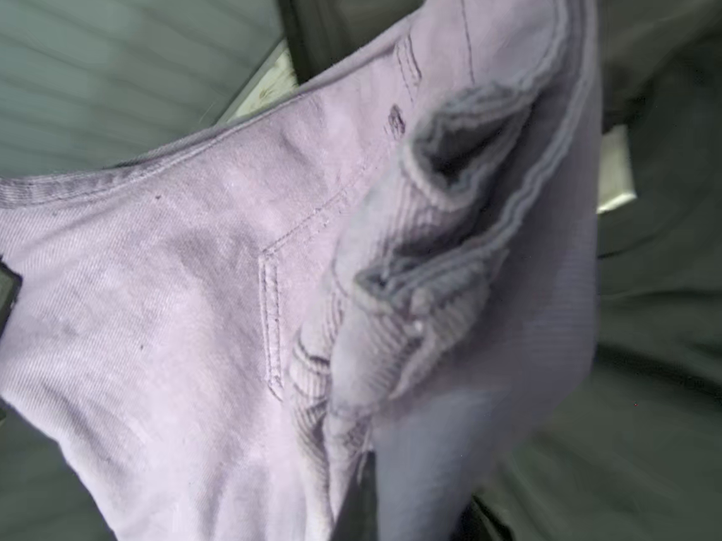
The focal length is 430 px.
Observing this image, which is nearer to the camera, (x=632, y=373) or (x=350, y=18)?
(x=632, y=373)

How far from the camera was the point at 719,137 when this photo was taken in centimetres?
20.3

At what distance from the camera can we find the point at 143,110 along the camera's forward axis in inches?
26.10

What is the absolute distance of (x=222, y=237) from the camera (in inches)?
8.20

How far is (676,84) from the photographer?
0.695 feet

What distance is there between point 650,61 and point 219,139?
23.6 centimetres

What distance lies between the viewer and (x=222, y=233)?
0.208 metres

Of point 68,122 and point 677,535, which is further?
point 68,122

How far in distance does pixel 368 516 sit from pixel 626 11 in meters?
0.262

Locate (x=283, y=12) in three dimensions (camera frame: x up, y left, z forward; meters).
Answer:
(0.224, 0.071, 0.388)

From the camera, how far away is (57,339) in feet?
0.743

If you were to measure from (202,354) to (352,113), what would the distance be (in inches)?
4.99

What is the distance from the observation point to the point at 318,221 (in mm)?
189

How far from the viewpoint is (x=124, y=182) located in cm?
21.4

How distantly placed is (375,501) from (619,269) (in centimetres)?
22.1

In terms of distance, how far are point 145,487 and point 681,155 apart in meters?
0.323

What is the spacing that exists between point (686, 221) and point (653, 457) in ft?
0.398

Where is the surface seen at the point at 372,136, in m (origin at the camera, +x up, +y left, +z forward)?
(0.051, -0.005, 0.168)

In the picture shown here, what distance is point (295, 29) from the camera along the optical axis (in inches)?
15.14

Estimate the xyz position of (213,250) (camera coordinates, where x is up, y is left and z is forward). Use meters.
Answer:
(0.010, 0.068, 0.209)

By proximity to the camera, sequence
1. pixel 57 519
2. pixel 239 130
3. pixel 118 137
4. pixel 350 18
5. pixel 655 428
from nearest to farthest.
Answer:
pixel 239 130, pixel 655 428, pixel 350 18, pixel 118 137, pixel 57 519

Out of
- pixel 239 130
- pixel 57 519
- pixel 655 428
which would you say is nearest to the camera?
pixel 239 130

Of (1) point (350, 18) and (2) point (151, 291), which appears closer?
(2) point (151, 291)
